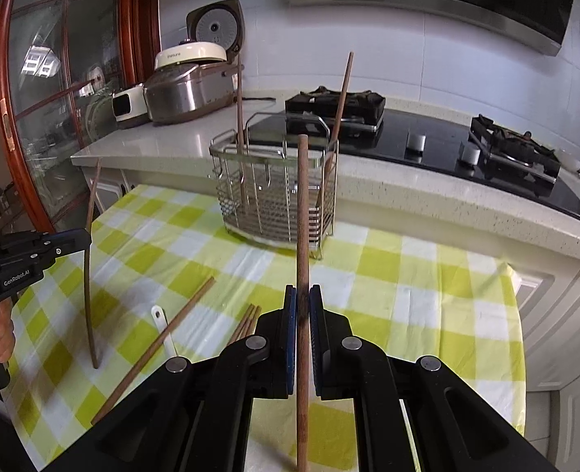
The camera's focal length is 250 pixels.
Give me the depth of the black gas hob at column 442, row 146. around 411 millimeters
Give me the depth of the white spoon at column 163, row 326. around 264 millimeters
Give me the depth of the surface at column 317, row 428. around 177 millimeters
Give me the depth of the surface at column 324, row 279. around 314 millimeters
